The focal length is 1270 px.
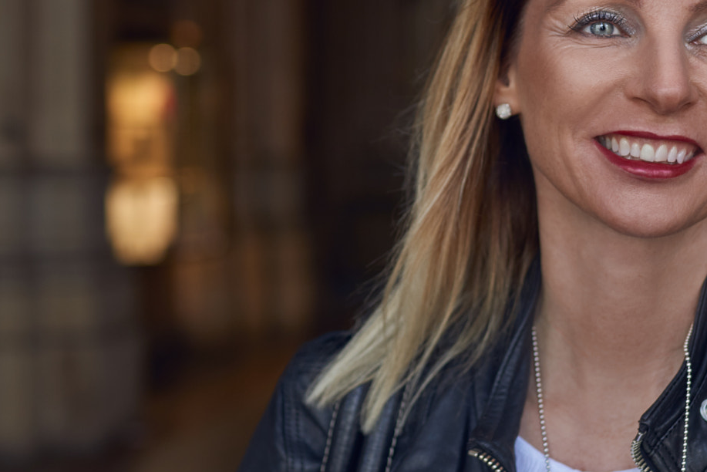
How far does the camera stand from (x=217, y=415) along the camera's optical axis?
922 cm

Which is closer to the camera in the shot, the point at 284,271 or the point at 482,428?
the point at 482,428

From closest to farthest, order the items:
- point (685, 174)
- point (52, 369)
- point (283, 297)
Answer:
point (685, 174) → point (52, 369) → point (283, 297)

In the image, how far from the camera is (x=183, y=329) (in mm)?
12858

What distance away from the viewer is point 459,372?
5.70 feet

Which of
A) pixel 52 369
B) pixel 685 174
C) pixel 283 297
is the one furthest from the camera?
pixel 283 297

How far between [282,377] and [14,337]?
6.19 meters

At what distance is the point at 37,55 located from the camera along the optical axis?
7.95 m

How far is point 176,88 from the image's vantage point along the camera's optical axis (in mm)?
12758

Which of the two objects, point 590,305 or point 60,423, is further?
point 60,423

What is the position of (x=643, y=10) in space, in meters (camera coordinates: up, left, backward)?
(0.27, -0.35, -1.56)

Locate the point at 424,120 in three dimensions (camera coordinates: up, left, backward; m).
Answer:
(0.17, -0.11, -1.92)

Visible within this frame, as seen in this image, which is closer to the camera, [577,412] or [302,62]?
[577,412]

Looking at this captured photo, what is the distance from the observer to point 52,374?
307 inches

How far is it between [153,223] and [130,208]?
34 cm

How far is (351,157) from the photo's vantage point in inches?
743

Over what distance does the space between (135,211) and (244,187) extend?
2.20 m

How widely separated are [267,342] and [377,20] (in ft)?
22.2

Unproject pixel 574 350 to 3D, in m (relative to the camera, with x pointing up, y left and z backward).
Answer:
(-0.16, -0.30, -1.73)

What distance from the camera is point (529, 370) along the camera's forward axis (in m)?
1.76

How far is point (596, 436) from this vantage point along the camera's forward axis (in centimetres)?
169

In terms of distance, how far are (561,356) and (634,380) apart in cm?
11

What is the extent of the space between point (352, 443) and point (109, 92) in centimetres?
973
